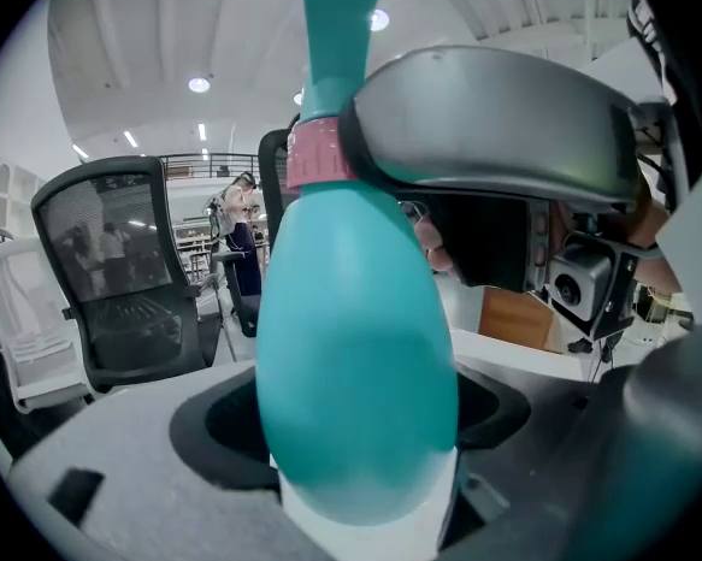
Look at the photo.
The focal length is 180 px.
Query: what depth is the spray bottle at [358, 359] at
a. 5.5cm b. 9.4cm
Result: a
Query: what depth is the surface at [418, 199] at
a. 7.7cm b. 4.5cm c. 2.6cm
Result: a
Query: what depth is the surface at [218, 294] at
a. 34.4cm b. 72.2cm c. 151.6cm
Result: b
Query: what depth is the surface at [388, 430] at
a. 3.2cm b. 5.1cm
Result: b
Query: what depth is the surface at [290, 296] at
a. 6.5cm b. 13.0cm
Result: a
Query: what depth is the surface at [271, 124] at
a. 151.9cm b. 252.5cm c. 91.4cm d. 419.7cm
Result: d
